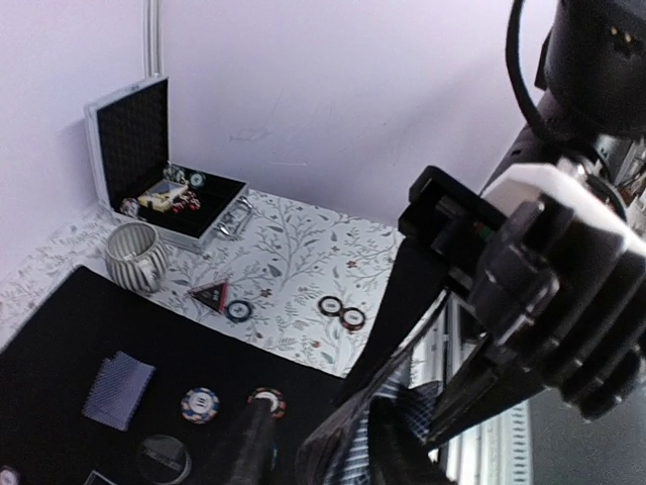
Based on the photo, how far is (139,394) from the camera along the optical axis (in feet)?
1.160

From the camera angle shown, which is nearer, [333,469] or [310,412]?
[333,469]

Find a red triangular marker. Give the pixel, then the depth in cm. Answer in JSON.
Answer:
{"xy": [210, 295], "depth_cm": 49.6}

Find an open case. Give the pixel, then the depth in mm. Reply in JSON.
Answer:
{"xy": [162, 152], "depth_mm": 679}

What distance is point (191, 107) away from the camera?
2.382 ft

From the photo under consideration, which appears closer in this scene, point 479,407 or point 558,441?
point 479,407

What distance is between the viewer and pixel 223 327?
0.459 m

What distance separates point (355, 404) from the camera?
10.3cm

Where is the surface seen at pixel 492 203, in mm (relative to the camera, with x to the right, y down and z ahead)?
(62, -12, 113)

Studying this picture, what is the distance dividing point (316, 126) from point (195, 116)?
29.5 cm

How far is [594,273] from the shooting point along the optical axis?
39 millimetres

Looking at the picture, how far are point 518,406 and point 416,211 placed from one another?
448 millimetres

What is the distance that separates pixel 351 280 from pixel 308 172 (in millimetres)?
295

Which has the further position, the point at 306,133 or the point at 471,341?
the point at 306,133

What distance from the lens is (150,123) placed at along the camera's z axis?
60.1cm

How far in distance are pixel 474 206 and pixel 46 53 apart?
659 millimetres

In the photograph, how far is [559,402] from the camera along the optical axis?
1.332ft

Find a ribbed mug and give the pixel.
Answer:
[136,256]

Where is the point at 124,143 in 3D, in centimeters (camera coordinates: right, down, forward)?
(-35.6, -17.1, 54.4)

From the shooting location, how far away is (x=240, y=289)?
1.704 feet
